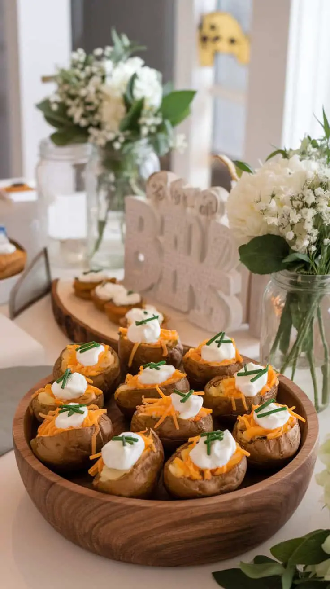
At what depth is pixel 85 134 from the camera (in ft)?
5.85

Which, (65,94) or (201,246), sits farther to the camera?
(65,94)

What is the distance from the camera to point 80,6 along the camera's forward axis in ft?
13.5

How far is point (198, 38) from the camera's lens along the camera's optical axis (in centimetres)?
289

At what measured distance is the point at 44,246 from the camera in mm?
1812

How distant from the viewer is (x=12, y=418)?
114 cm

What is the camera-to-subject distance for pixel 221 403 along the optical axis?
97 centimetres

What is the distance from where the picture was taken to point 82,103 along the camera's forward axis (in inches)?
68.6

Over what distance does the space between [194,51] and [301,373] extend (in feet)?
6.78

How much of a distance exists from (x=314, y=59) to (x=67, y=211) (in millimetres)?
896

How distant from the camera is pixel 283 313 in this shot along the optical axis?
3.78 ft

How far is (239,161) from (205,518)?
2.12 ft

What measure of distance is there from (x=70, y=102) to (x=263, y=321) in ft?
2.77

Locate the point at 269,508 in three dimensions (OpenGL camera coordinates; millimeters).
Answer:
(120, -245, -835)

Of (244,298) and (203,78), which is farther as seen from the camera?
(203,78)

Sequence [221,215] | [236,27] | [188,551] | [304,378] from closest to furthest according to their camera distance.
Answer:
[188,551] < [304,378] < [221,215] < [236,27]

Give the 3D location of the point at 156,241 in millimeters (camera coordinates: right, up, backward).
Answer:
(-19, 115, -1574)

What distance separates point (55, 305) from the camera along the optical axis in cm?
150

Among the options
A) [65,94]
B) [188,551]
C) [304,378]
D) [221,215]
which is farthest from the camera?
[65,94]

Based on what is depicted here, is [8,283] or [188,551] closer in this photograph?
[188,551]

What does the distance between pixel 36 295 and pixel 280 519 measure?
35.7 inches

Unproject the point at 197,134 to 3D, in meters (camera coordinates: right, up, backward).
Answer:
(0.14, 0.68, -3.12)

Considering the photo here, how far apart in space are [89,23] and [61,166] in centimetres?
261
